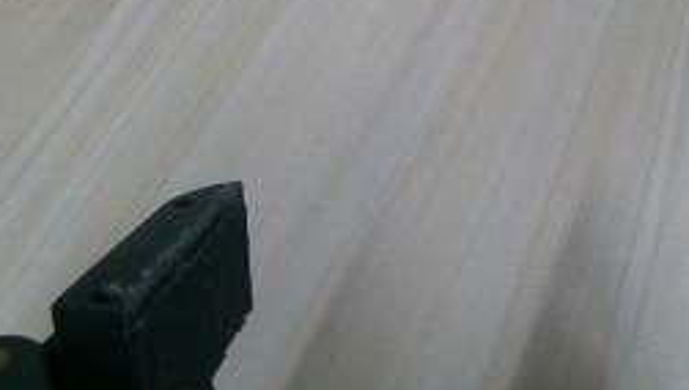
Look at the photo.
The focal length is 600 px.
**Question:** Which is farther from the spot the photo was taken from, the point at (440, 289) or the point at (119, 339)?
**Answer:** the point at (440, 289)

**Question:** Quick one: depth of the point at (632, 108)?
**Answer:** 142 mm

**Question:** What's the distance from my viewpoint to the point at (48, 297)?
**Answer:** 135 mm

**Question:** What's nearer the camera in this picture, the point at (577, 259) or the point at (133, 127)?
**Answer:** the point at (577, 259)

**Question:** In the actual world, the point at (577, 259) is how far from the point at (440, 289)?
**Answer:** 32 mm

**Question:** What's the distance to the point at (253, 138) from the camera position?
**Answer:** 148 mm

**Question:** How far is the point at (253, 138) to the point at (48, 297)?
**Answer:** 55 mm

